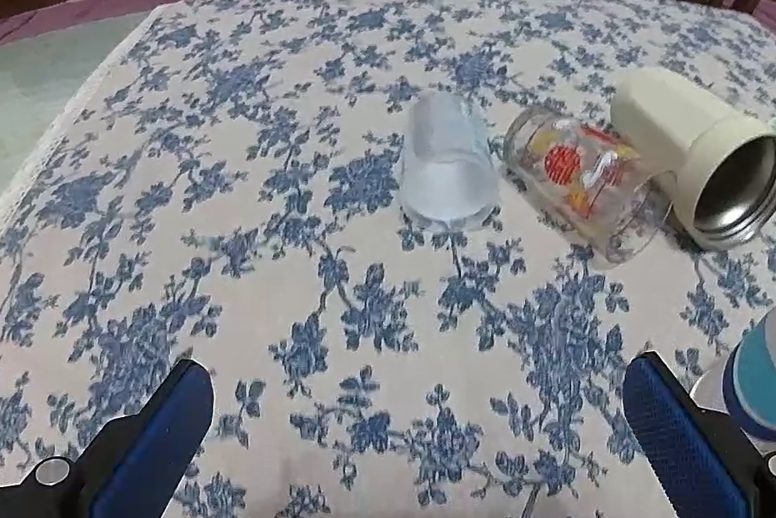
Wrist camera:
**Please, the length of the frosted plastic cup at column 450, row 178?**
About 92 millimetres.

